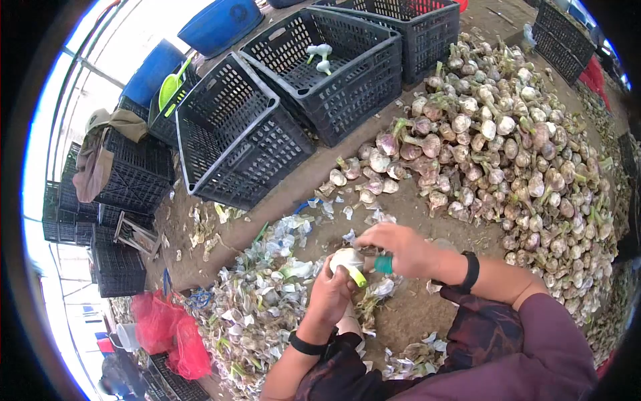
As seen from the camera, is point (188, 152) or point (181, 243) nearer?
point (188, 152)

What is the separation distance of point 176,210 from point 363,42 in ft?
3.149

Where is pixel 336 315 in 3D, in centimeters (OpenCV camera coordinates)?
(-0.4, 18.6, 31.0)

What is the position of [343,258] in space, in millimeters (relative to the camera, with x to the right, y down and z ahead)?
(7, 84, 318)

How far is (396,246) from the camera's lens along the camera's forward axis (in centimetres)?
26.7

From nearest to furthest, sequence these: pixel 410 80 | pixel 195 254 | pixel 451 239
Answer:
pixel 410 80
pixel 451 239
pixel 195 254

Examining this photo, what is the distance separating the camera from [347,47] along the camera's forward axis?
0.529 m

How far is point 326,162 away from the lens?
60.8cm

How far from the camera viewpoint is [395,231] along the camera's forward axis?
28.4 cm

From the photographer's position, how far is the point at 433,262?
10.64 inches

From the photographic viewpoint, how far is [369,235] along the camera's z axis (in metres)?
0.289

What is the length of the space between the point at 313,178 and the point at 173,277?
0.744 m

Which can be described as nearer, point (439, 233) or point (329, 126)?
point (329, 126)

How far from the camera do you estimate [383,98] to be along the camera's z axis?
53.2 cm

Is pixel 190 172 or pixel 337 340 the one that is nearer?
pixel 337 340

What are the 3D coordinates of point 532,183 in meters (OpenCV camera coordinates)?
(0.521, -0.059, 0.365)

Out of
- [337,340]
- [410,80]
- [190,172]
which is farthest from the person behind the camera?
[410,80]

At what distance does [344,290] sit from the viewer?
31.8cm

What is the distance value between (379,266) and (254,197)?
0.429 m

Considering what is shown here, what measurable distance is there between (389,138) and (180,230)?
858mm

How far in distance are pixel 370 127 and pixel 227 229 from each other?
550 mm

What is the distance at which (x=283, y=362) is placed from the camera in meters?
0.258

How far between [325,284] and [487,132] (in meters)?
0.517
